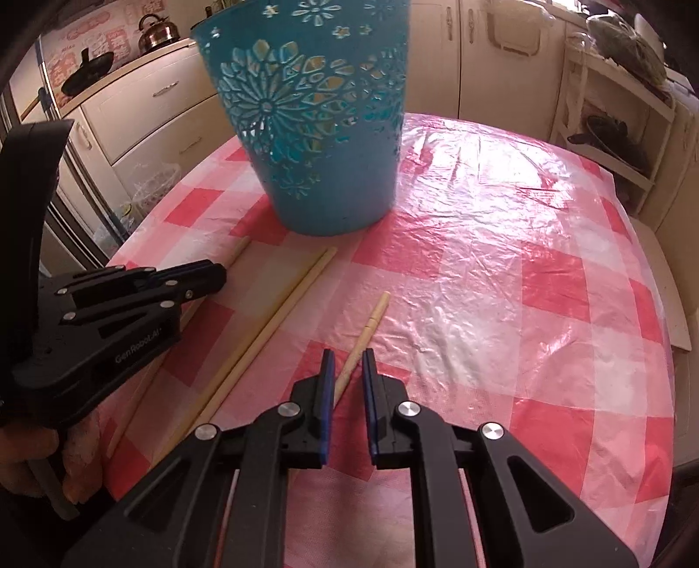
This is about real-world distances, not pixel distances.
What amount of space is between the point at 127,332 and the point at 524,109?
112.7 centimetres

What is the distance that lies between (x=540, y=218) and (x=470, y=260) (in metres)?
0.089

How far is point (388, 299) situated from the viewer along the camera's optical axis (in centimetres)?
15.0

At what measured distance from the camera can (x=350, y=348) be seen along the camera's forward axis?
0.136 metres

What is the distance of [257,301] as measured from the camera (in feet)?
0.527

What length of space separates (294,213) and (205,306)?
0.087 meters

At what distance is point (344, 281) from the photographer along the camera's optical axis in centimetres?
16.2

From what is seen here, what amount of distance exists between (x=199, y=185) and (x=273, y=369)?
247mm

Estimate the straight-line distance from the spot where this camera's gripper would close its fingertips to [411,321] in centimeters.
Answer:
4.0

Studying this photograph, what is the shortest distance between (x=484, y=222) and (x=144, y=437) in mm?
274

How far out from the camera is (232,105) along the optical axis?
4.29 inches

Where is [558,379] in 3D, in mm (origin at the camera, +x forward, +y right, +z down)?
(104, 110, 46)

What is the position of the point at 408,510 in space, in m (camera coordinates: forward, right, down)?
(0.084, 0.025, 0.093)

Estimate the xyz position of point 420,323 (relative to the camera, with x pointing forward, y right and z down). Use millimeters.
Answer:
(139, 38, 17)

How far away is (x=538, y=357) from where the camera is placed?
0.115 metres

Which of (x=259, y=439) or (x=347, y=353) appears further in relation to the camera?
(x=347, y=353)

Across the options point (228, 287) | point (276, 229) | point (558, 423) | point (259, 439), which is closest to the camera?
point (259, 439)

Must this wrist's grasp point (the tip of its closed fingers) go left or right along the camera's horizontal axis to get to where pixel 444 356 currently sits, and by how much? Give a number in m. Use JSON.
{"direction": "right", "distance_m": 0.046}

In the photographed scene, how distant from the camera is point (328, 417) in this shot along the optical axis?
0.079 metres

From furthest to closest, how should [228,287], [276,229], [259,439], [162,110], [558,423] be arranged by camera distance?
[162,110] → [276,229] → [228,287] → [558,423] → [259,439]

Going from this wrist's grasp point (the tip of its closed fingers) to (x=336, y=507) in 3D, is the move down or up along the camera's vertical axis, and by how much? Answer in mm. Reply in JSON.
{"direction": "down", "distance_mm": 57}

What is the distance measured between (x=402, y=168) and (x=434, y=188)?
4.1 cm

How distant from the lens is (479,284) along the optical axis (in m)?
0.148

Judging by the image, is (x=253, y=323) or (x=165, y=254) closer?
(x=253, y=323)

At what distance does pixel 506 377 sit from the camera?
4.45 inches

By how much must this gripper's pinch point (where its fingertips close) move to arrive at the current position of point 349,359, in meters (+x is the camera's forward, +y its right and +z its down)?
(0.003, -0.001, -0.003)
